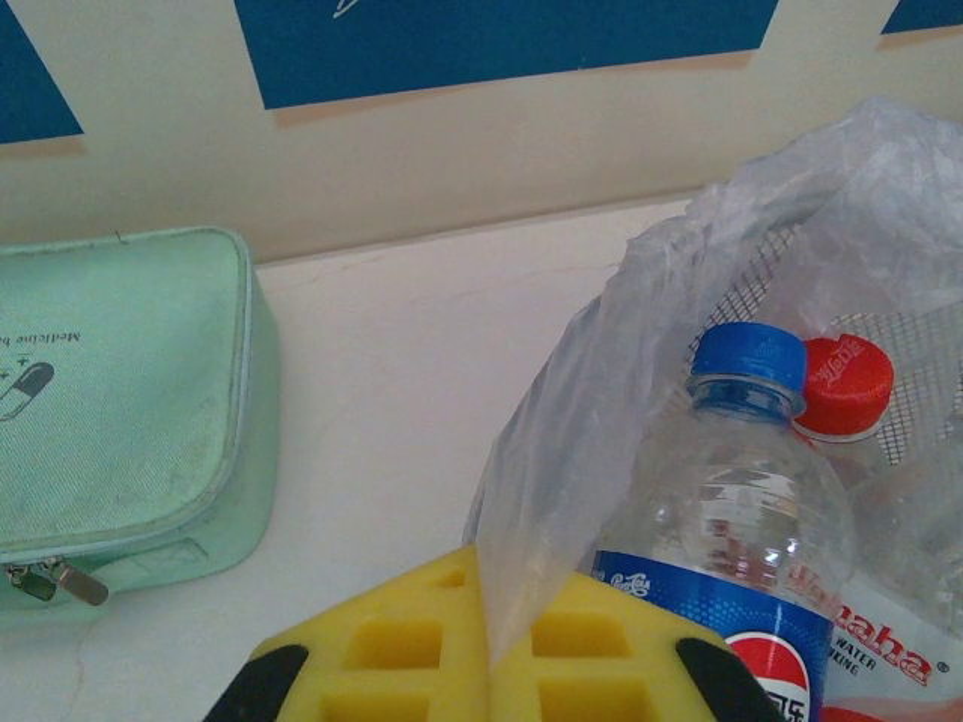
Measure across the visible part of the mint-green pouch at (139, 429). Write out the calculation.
Physical size ~ 23.2 cm
Endpoints: (139, 233), (139, 588)
Size in pixels = 588 - 233 = 355 px
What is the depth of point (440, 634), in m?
0.07
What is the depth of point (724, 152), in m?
0.59
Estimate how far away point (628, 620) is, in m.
0.07
